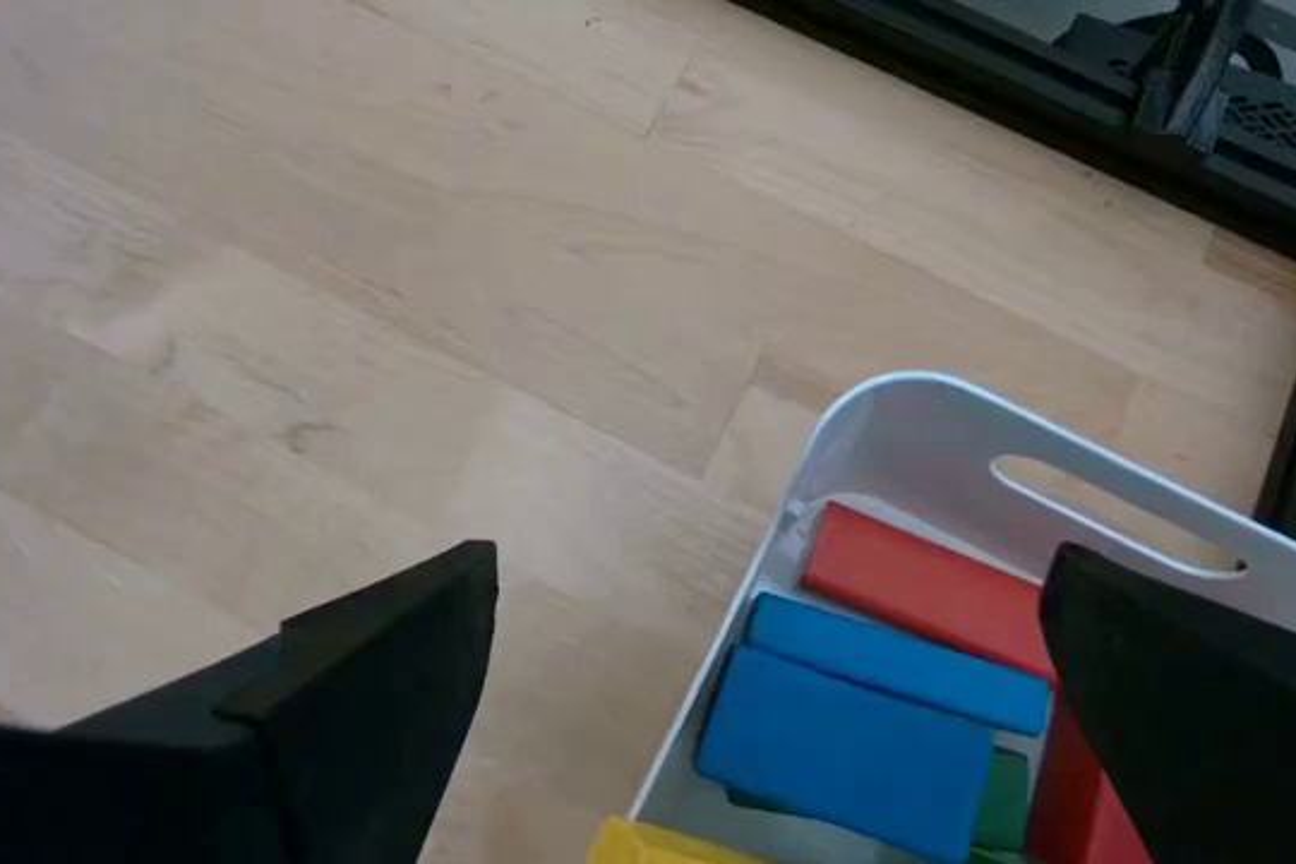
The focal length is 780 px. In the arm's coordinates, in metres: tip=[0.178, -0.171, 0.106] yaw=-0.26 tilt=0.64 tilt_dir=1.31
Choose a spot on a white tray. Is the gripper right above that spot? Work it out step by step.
White tray: pixel (910, 440)
Spot straight below the gripper: (747, 605)
Gap right in the picture ≈ 0.037 m
Gap up in the picture ≈ 0.036 m
Picture right, in the arm's axes = (cos(yaw), sin(yaw)) = (cos(-0.26), sin(-0.26)) = (0.966, -0.257)
Picture up, in the arm's axes = (-sin(yaw), cos(yaw)) = (0.257, 0.966)
Move = gap right × picture right + gap up × picture up = 0.037 × (0.966, -0.257) + 0.036 × (0.257, 0.966) = (0.045, 0.025) m
Target = tip + move = (0.178, -0.171) + (0.045, 0.025) = (0.223, -0.146) m
Length of the move = √(0.045² + 0.025²) = 0.051 m
Lined up (within 0.02 m)? 0.051 ≥ 0.02, so no
